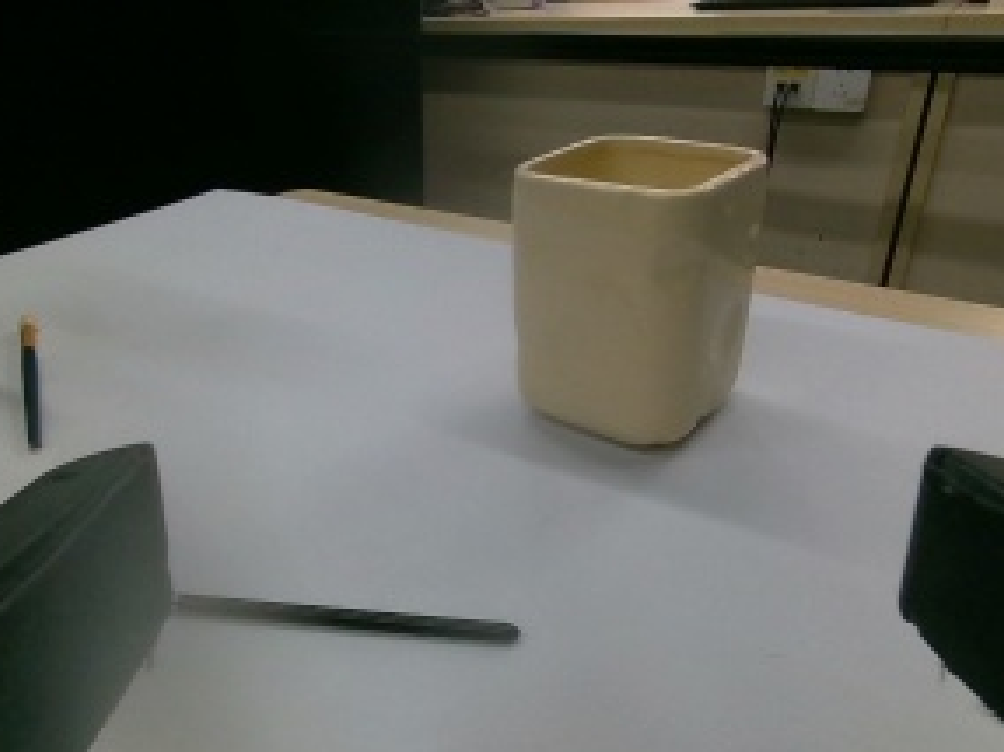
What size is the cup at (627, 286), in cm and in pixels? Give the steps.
Real span ≈ 13.5 cm
Edge pixels: (610, 439), (645, 136)
Span in pixels = √((645 - 610)² + (439 - 136)²) = 305 px
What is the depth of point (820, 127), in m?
1.350
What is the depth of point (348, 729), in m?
0.211
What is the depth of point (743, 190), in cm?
28.0
